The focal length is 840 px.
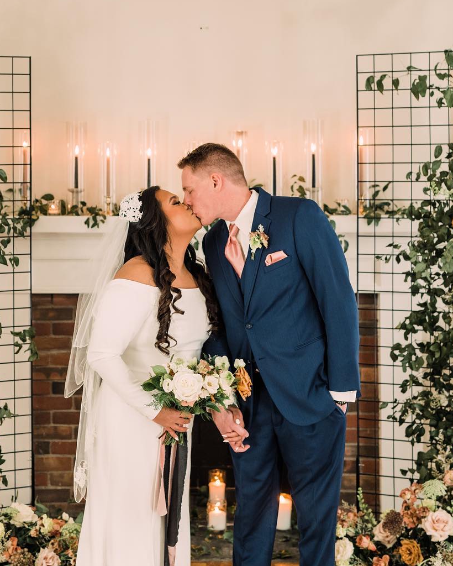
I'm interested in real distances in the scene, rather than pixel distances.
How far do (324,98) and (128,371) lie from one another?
220 cm

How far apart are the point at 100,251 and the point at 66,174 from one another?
154cm

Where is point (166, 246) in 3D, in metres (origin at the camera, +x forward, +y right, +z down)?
(2.77, -0.20, -0.12)

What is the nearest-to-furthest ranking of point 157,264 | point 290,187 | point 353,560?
point 157,264 < point 353,560 < point 290,187

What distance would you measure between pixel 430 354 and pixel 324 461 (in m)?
0.85

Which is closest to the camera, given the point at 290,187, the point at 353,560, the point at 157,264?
the point at 157,264

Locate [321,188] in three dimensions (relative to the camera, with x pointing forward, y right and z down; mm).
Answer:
(4311, 485, -484)

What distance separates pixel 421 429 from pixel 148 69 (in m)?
2.23

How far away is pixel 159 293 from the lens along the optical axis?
271 centimetres

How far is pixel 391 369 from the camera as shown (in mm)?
4355

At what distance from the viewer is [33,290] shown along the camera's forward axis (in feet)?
14.2

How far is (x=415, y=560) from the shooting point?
3406mm

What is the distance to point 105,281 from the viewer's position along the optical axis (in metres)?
2.85

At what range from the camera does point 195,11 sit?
4277mm

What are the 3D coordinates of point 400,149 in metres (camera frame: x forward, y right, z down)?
(4.35, 0.90, -0.69)

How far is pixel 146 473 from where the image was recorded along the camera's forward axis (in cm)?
275

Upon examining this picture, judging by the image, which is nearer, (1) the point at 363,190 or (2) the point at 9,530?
(2) the point at 9,530

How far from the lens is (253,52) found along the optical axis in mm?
4287

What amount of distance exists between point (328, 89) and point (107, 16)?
3.93 ft

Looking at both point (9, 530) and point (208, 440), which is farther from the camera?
point (208, 440)

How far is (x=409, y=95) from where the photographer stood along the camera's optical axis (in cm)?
428

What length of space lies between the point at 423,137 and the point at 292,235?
5.88ft
